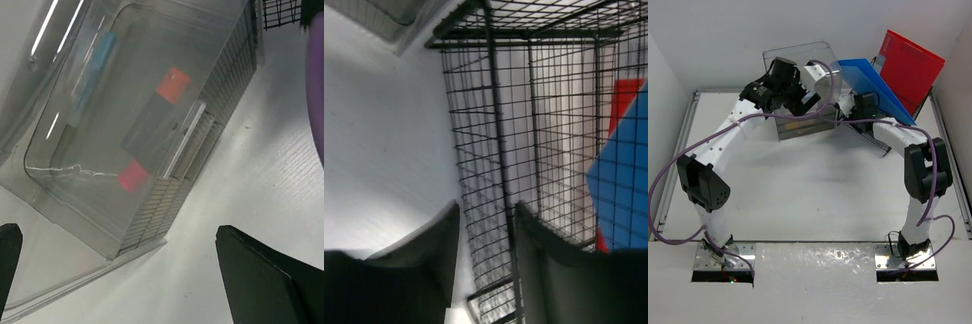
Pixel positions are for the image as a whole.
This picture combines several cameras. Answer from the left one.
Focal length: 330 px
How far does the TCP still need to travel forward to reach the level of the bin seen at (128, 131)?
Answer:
21.3 cm
